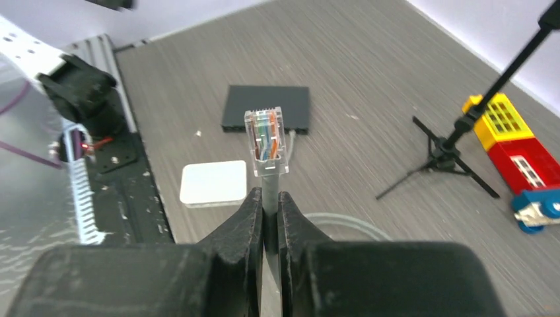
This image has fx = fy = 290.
> If I'm looking through this camera, how far away is the spot at (347,129)?
Options: 42 in | 5 in | 10 in | 21 in
21 in
> Find the depth of the spot at (28,198).
Options: 11 in | 19 in
19 in
> What's the as-the-crow-flies distance from the spot at (28,198) to the spot at (347,129)?
Options: 11 in | 22 in
22 in
